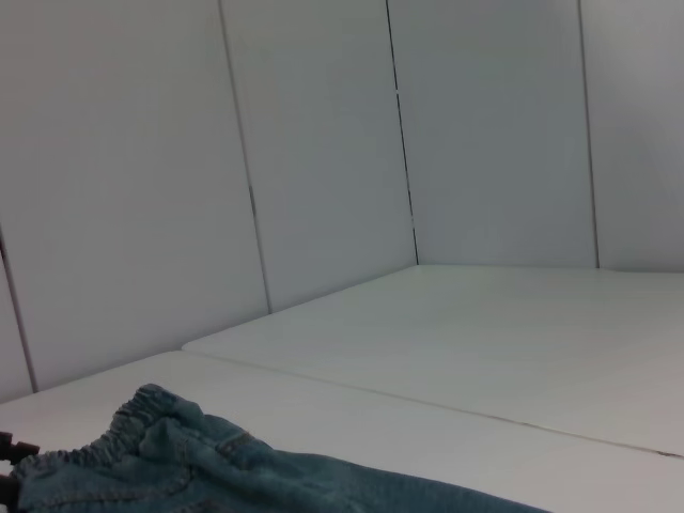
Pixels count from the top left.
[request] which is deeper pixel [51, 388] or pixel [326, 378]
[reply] Pixel [51, 388].
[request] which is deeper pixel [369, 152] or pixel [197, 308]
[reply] Pixel [369, 152].
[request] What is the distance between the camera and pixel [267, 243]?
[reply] 1082 millimeters.
